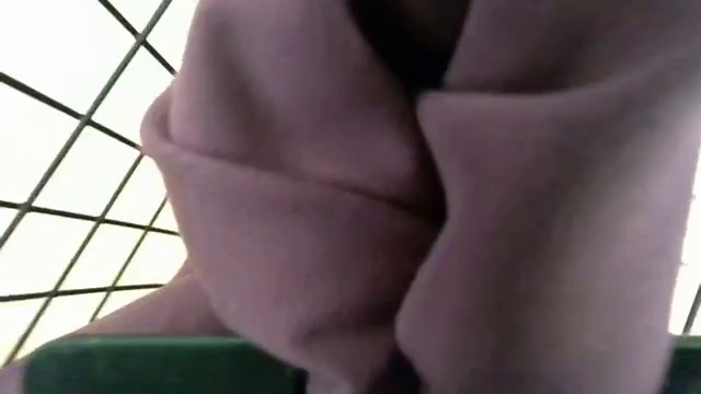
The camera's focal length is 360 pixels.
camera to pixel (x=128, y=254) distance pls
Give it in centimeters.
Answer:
18 cm.
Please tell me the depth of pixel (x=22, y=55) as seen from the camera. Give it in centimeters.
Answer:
18 cm.
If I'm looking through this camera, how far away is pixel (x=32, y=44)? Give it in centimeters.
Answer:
18 cm.
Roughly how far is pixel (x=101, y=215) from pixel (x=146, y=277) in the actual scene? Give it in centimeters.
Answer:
4 cm.
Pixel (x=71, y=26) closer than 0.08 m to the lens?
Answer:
No.
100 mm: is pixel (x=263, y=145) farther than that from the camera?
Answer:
No.
